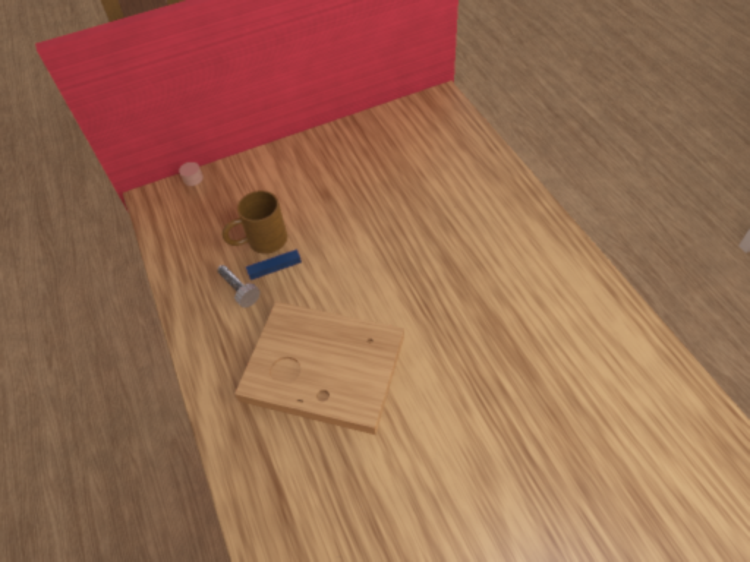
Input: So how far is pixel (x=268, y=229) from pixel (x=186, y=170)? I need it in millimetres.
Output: 251
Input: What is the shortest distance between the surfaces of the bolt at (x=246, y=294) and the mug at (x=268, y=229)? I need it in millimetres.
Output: 38
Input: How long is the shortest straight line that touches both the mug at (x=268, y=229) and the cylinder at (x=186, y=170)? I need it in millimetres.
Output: 165
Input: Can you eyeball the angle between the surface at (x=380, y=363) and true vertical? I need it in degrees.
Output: 90
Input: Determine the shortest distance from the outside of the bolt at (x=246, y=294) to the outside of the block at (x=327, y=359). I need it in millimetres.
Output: 36
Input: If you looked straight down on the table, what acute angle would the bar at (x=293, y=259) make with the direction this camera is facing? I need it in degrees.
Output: 73
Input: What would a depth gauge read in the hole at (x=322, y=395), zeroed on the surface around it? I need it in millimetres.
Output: 9
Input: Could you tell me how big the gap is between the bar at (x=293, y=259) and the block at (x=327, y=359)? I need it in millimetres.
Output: 73
